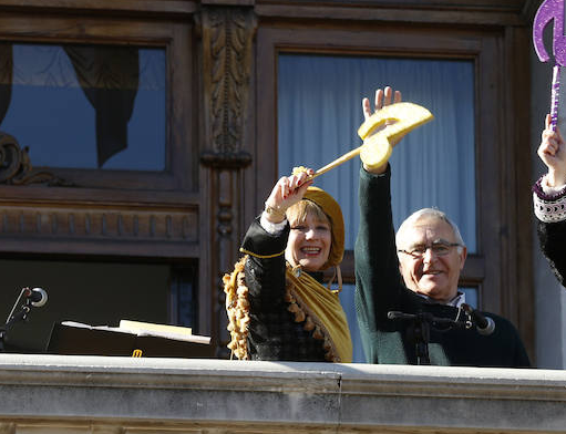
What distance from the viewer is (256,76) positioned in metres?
19.2

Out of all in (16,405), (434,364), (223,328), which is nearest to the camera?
(16,405)

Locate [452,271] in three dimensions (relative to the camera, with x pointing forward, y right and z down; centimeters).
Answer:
(1424, 52, 17)

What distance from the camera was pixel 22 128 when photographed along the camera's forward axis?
19072 mm

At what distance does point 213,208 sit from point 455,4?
5.07ft

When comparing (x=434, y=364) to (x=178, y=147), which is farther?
(x=178, y=147)

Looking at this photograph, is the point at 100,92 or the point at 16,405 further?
the point at 100,92

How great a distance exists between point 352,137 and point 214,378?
26.3 ft

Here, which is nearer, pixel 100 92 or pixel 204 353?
pixel 204 353

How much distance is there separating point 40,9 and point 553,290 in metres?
2.60

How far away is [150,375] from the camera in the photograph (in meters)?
11.5

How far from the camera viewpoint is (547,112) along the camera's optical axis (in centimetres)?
1859

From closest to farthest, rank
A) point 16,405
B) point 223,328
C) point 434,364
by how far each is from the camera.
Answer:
1. point 16,405
2. point 434,364
3. point 223,328

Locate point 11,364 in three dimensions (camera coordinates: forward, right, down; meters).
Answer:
(11.48, -0.67, 0.36)

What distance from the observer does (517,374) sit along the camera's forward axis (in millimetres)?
11847

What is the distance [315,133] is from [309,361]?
596 cm

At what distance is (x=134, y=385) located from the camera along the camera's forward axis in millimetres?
11543

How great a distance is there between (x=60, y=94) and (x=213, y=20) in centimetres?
70

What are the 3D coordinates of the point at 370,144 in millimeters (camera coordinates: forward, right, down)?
(13112, 246, -204)

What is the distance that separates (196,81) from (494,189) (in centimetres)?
130

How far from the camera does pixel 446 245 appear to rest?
14199 mm

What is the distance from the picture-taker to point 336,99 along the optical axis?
19.5 m

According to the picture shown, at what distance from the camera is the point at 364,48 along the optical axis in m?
19.5
